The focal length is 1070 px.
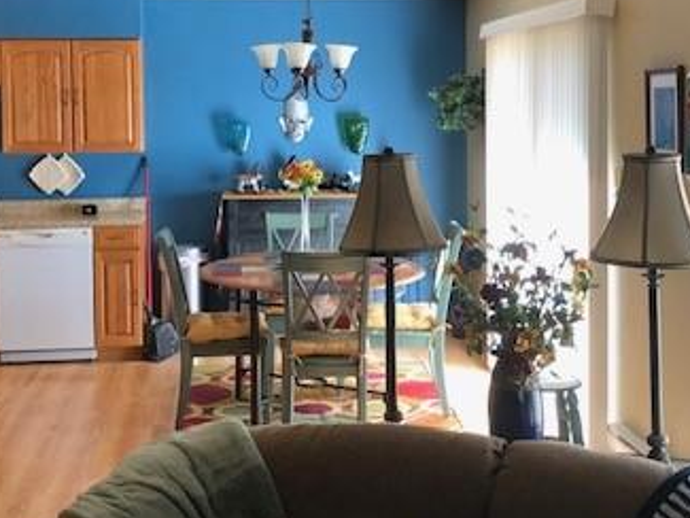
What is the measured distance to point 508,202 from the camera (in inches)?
239

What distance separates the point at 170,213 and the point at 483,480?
5144mm

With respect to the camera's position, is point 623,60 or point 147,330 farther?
point 147,330

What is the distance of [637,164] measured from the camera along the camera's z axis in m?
2.61

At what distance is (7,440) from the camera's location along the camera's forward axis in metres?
5.27

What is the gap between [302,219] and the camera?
20.1 feet

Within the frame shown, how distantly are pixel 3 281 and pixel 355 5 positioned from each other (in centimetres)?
298

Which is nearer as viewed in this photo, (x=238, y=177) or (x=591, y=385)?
(x=591, y=385)

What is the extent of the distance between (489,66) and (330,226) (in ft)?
4.50

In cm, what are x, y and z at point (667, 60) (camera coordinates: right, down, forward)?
(118, -73, 390)

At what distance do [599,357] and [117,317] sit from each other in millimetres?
3308

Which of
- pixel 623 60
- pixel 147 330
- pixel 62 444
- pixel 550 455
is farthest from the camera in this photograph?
pixel 147 330

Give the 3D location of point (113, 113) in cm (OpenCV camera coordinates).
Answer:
(-149, -93, 681)

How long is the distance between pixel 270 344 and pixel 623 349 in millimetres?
1704

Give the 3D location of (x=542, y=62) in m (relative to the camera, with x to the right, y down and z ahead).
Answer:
(0.97, -0.97, 5.25)

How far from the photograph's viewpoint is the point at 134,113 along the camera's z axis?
269 inches

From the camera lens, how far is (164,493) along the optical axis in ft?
7.95

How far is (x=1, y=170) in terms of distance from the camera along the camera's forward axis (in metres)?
7.02

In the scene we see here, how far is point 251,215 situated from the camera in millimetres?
7077

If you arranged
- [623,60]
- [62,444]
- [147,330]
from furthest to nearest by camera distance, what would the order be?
[147,330] → [62,444] → [623,60]

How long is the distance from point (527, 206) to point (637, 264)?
10.1 feet

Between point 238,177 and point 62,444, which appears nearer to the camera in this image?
point 62,444

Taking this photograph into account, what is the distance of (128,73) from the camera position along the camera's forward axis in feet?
22.2
